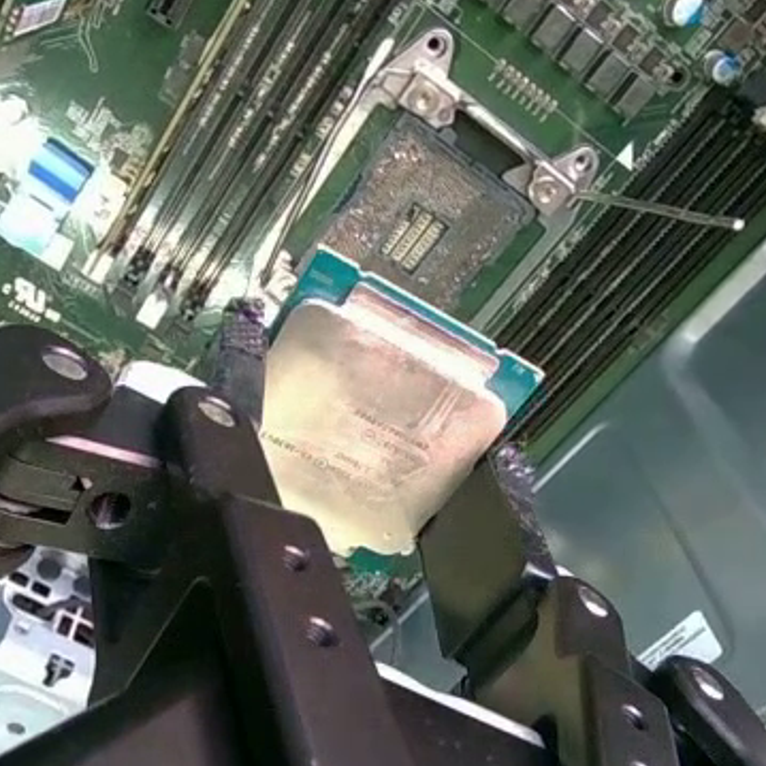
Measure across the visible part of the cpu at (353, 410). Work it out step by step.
True size ~ 4.1 cm
Endpoints: (265, 358), (463, 475)
Size in the image = sqrt((463 - 265)**2 + (475 - 358)**2) = 230 px
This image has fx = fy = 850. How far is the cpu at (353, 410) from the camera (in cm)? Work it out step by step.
Depth = focal length * true size / size in the image = 850 * 4.1 / 230 = 15.2 cm
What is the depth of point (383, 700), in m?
0.07
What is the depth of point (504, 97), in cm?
24.2
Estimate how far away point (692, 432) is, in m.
0.25
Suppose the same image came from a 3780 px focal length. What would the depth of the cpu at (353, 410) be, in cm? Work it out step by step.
Depth = focal length * true size / size in the image = 3780 * 4.1 / 230 = 67.4 cm
